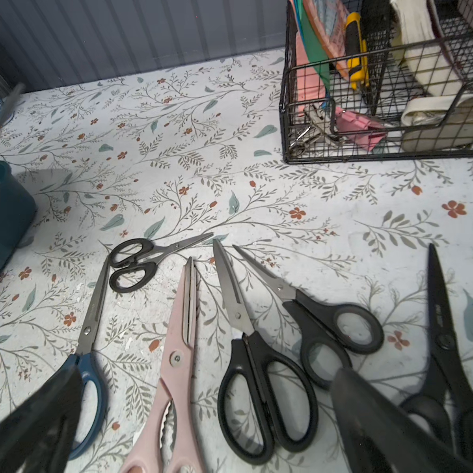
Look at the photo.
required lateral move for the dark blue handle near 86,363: left
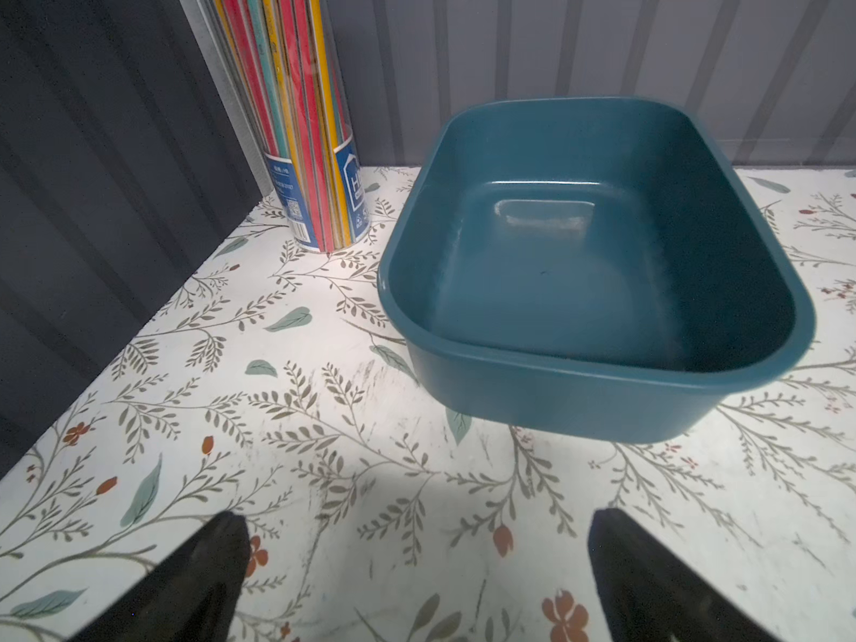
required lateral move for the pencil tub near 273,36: left
